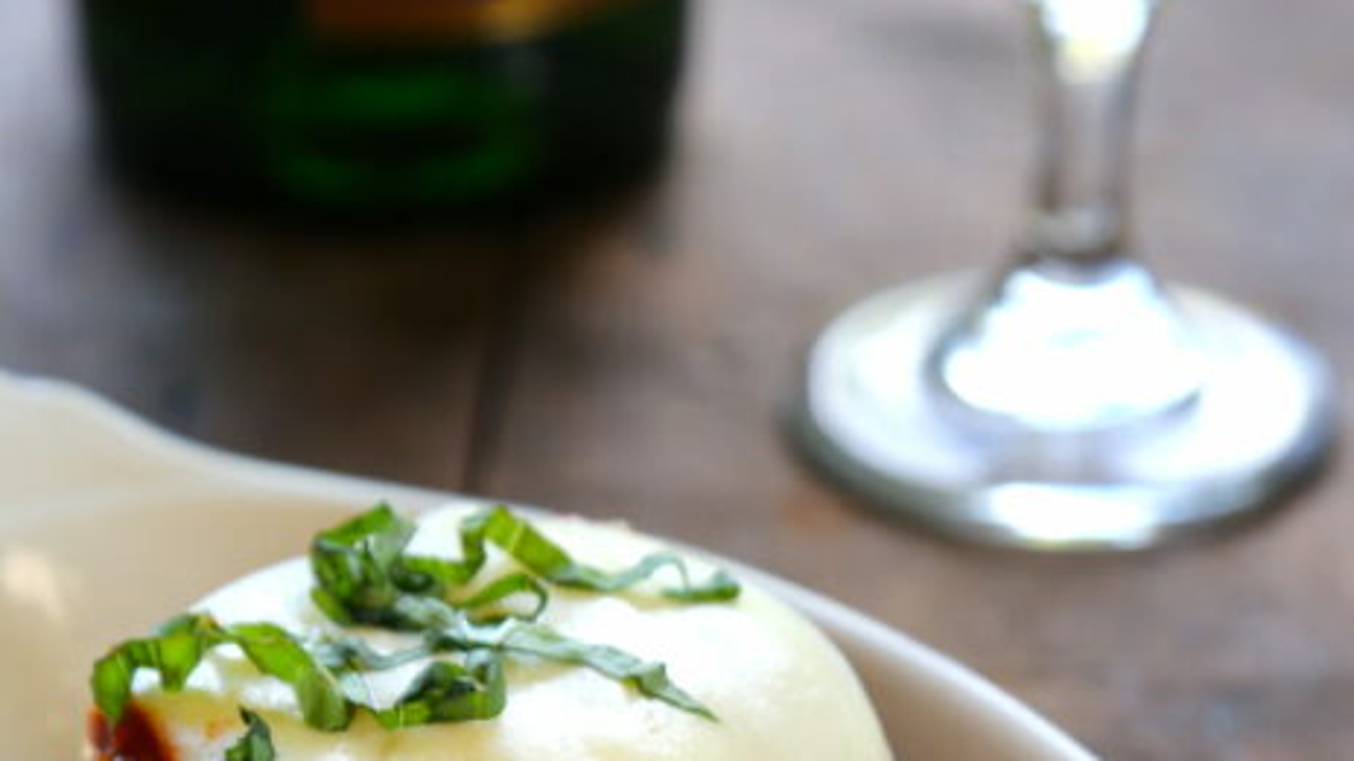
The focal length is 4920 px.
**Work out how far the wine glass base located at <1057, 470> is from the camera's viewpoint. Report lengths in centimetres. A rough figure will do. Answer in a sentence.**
Seen from the camera, the wine glass base located at <1057, 470> lies at a depth of 70 centimetres.

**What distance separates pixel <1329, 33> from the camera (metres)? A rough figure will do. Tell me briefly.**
In camera coordinates, pixel <1329, 33> has a depth of 0.84 metres.

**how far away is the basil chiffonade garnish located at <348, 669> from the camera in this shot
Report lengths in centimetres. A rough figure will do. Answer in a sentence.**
The camera is separated from the basil chiffonade garnish located at <348, 669> by 50 centimetres.

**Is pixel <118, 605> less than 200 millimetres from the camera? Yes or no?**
no

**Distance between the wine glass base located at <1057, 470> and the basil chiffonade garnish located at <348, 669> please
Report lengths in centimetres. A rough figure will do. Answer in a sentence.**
Between the wine glass base located at <1057, 470> and the basil chiffonade garnish located at <348, 669>, the distance is 22 centimetres.

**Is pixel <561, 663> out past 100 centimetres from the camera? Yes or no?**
no

